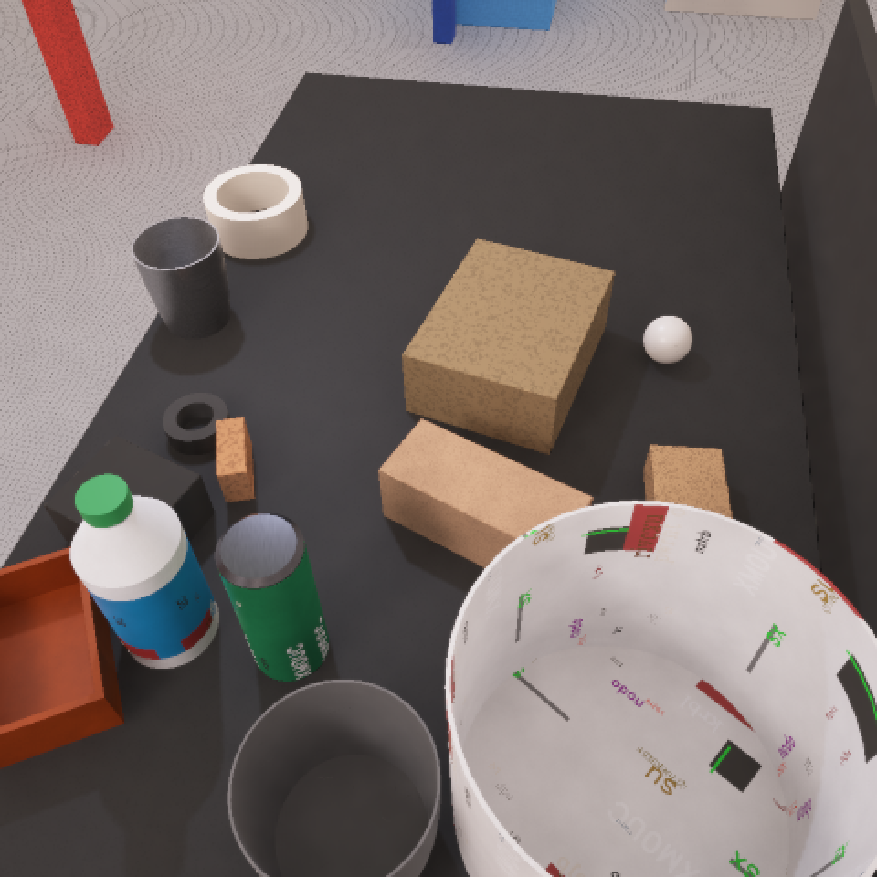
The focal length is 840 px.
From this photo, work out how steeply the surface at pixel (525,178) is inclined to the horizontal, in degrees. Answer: 0
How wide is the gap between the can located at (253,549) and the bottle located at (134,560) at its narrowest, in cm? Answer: 3.2
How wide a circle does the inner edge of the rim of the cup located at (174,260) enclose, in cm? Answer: 7.5
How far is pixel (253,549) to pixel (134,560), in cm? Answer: 7.4
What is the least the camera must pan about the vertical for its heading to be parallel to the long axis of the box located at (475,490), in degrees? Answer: 57
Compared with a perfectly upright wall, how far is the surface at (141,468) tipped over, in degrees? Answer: 90
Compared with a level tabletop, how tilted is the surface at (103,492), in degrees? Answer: 0
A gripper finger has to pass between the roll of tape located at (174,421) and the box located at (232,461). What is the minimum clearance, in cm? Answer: 0.5
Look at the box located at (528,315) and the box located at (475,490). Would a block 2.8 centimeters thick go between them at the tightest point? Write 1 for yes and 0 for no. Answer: 1
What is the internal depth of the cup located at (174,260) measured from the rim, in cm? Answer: 8.4
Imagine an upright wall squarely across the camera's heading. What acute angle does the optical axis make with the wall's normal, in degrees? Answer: 50
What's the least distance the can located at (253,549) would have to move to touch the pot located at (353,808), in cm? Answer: 5.1
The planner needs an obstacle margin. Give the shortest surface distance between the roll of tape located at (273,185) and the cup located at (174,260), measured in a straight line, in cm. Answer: 5.9
